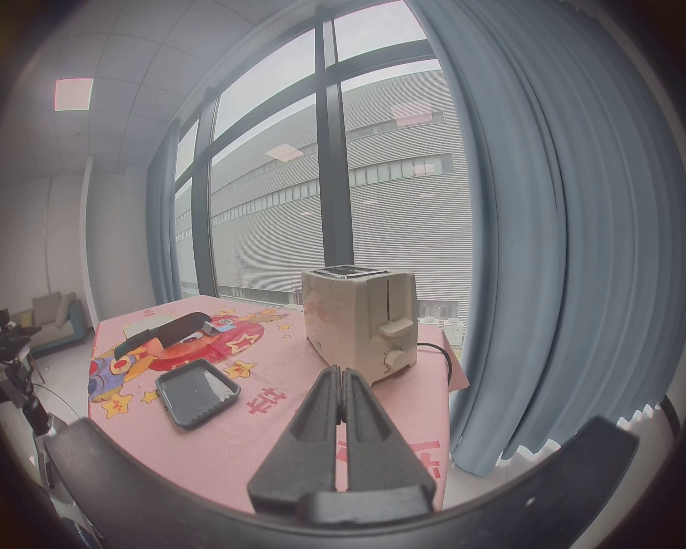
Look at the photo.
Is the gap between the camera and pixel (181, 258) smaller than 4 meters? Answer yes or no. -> Yes
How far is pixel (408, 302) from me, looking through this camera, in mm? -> 270 millimeters
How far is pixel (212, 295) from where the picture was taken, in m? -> 1.624 meters
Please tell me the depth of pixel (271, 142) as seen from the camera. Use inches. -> 42.0 inches
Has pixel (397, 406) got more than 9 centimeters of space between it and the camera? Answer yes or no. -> Yes
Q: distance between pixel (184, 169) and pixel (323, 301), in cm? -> 264.5 centimeters
